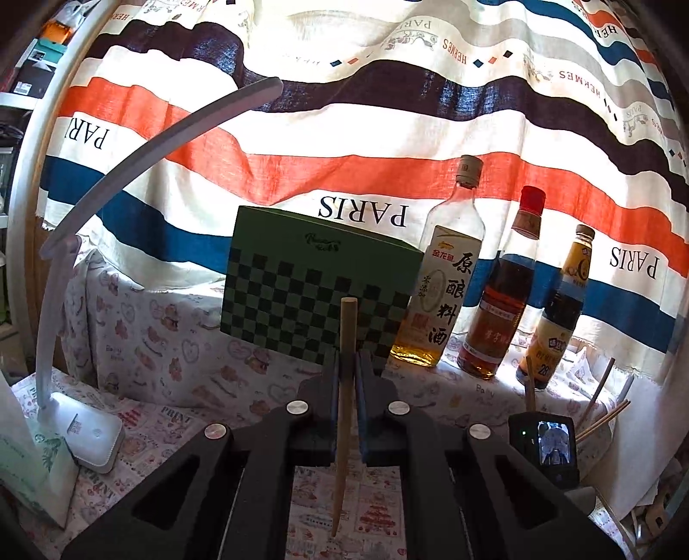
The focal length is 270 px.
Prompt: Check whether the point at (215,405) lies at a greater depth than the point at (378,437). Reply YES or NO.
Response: YES

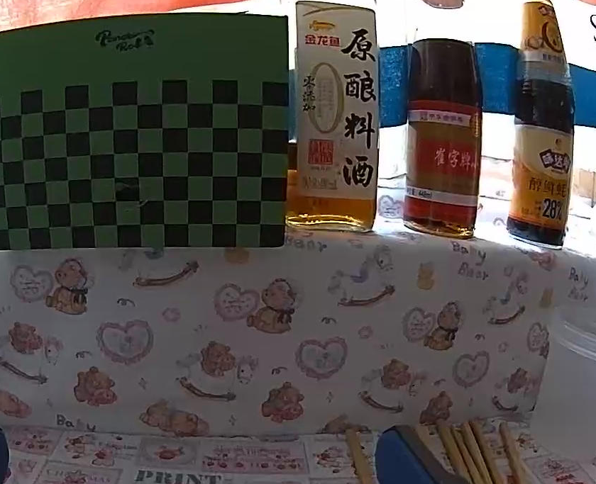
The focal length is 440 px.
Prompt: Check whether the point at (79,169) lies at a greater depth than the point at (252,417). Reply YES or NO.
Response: NO

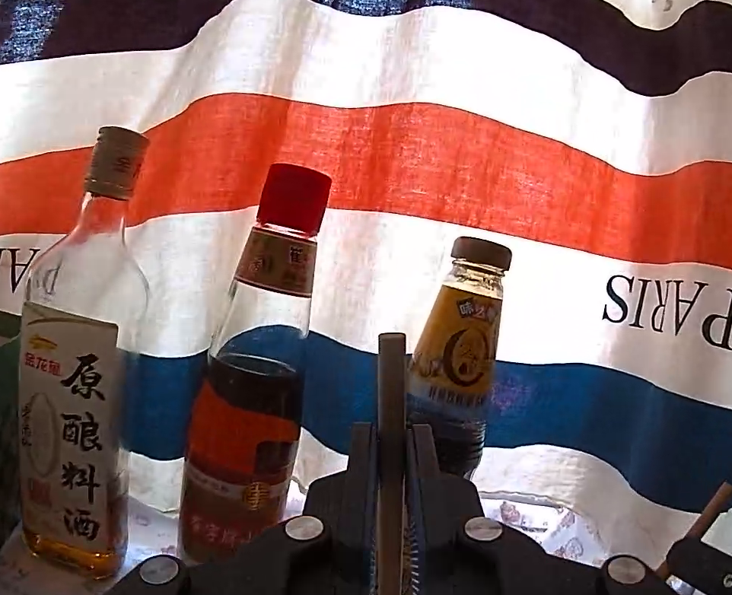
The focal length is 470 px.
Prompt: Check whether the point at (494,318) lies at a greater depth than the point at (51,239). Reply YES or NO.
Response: NO

